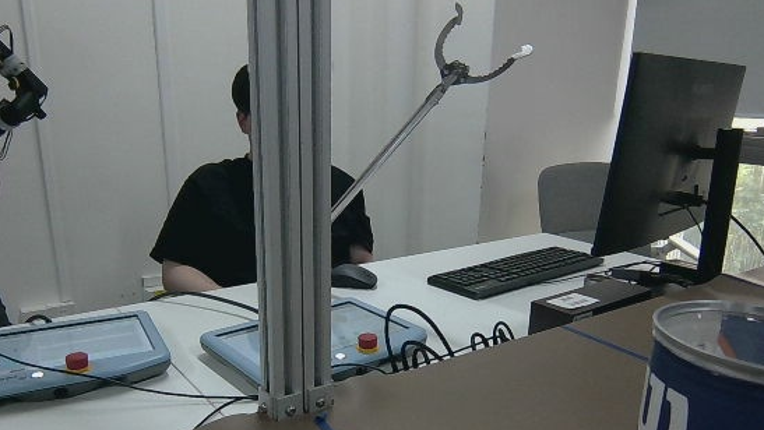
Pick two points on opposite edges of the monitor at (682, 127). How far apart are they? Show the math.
True size ≈ 30.7 cm
Edge pixels: (660, 239), (696, 61)
Size in pixels = √((696 - 660)² + (239 - 61)²) = 182 px
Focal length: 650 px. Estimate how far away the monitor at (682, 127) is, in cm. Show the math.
Depth = focal length · true size / size in pixels = 650 · 30.7 / 182 = 109.6 cm
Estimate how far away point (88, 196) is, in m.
2.30
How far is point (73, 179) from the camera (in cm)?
225.5
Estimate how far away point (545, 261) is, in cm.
146.4
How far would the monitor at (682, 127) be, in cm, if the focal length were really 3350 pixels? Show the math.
Depth = focal length · true size / size in pixels = 3350 · 30.7 / 182 = 565.1 cm
